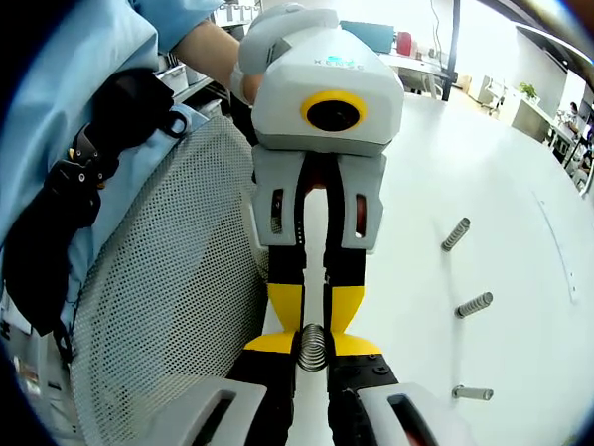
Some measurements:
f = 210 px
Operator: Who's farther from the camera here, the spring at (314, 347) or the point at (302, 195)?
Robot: The point at (302, 195)
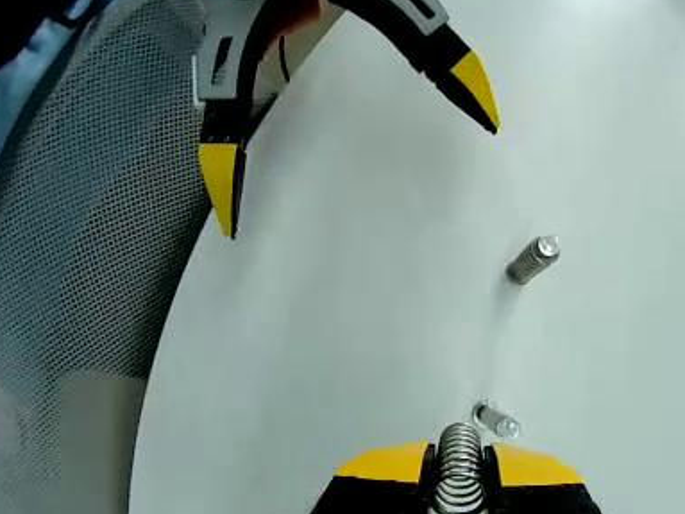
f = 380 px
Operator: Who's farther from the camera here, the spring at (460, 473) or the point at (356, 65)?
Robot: The point at (356, 65)
